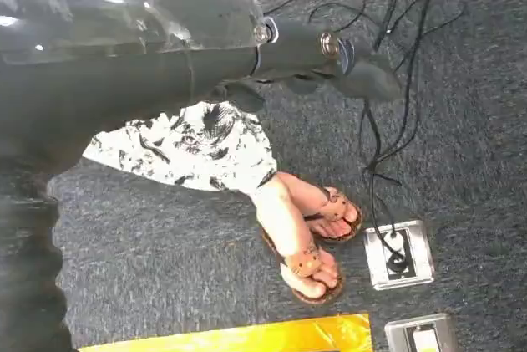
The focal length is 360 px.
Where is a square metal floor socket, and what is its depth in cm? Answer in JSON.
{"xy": [401, 269], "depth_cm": 69.6}
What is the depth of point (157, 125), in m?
0.581
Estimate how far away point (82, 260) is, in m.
0.823
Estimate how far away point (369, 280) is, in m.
0.701
